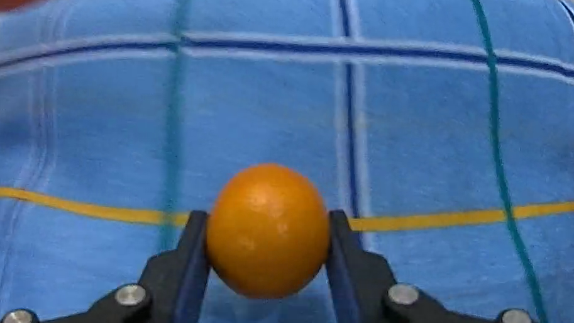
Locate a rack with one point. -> Can't see any rack.
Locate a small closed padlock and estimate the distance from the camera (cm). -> Can't see any small closed padlock.
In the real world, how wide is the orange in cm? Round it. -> 3
